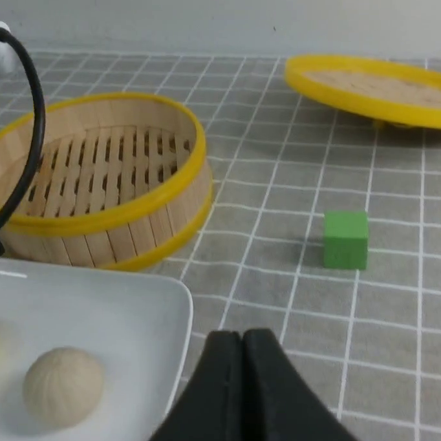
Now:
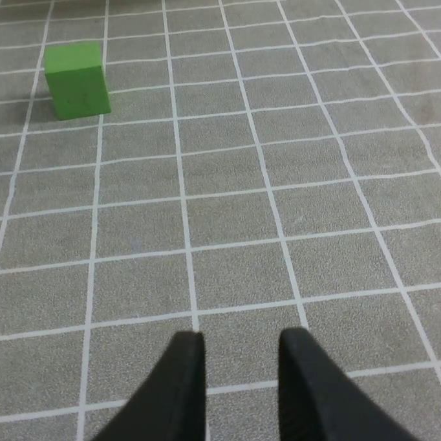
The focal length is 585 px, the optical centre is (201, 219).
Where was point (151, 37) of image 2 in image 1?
[408, 199]
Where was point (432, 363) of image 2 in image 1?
out of view
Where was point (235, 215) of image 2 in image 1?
out of view
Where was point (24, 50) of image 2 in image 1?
[302, 191]
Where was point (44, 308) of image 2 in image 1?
hidden
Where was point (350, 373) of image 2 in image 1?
out of view
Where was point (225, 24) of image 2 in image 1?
out of view
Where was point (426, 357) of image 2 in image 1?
out of view
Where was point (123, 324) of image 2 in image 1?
out of view
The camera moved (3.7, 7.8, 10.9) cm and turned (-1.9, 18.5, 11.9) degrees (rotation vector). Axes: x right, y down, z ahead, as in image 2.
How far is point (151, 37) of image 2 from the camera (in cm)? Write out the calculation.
In image 1: (408, 199)
Lens distortion: small
With the camera's turn undone = (408, 199) rotated by (1.9, -18.5, -11.9) degrees = (203, 160)
Parallax in y = 160 − 37 = 123 px
Pixels from centre = 160 − 219 = -59 px
Depth = (focal length × move down − pixels from centre × move ahead) ÷ parallax = (585 × 7.8 − (-59) × 10.9) ÷ 123 = (4563 − (-643.1)) ÷ 123 = 5206.1 ÷ 123 = 42.3 cm
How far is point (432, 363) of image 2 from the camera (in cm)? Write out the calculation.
In image 1: out of view, so can't triangulate
Depth ≈ 22.3 cm
